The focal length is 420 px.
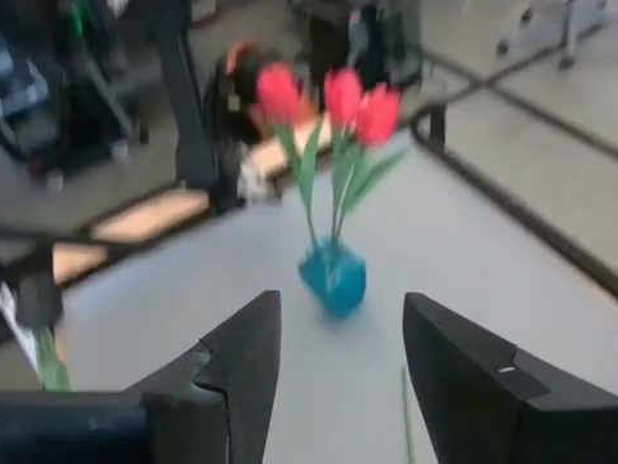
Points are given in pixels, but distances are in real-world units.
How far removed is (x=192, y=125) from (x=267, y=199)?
0.191 meters

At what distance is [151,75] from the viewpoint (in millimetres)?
2732

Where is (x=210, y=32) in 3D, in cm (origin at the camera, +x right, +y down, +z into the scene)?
(-90.3, -182.0, 380.0)

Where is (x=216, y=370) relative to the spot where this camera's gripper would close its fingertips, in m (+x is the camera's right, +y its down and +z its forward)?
(-0.024, 0.002, -0.046)

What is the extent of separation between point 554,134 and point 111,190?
2.376 meters

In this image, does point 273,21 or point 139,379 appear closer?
point 139,379

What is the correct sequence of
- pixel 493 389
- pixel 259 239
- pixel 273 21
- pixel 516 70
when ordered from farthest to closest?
pixel 273 21
pixel 516 70
pixel 259 239
pixel 493 389

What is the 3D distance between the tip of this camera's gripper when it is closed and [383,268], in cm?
52.3

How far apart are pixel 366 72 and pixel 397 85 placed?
203 mm

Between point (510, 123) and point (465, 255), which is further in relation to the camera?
point (510, 123)

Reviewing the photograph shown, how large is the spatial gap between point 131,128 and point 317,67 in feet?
4.211

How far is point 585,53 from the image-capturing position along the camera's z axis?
225.8 cm

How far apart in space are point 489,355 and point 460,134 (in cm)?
216.6

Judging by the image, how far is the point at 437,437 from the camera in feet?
0.281

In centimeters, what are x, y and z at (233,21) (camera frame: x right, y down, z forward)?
(-70.3, -196.0, 386.8)

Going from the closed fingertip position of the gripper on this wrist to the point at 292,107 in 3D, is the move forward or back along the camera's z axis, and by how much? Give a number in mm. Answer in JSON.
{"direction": "forward", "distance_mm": 283}

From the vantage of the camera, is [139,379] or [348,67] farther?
[348,67]

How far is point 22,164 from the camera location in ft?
8.498

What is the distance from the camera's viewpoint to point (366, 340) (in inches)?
21.76

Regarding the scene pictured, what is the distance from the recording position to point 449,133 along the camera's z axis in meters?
2.079

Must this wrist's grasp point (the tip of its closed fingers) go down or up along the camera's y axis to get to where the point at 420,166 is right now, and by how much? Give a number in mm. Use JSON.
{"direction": "up", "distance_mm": 135}

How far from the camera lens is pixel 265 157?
86.4cm

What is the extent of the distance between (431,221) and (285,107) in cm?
35.9

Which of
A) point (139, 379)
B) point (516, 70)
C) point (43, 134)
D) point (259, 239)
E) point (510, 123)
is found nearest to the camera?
point (139, 379)

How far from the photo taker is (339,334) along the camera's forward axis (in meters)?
0.568

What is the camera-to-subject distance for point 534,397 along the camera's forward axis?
58 mm

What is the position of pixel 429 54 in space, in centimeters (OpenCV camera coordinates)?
(76.6, -112.8, 265.7)
